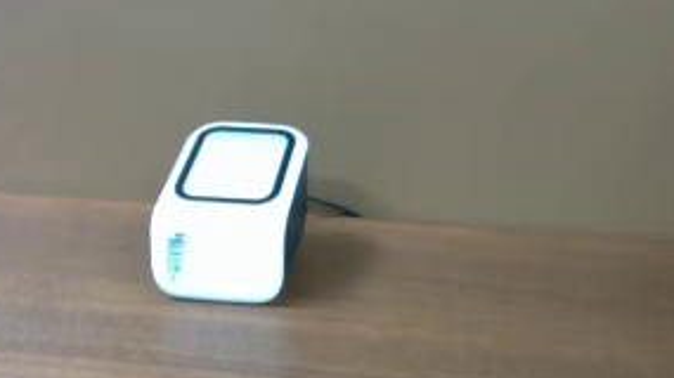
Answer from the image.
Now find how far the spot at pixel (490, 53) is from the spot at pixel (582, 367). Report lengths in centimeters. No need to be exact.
25 cm
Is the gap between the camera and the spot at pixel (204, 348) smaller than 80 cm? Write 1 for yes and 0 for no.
1
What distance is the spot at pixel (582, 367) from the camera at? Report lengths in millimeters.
439 mm
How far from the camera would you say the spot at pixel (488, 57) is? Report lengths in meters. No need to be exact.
0.57 m
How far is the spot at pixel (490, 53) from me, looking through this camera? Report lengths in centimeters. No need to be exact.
57 cm
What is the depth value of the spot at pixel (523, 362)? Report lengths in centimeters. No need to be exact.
45 cm
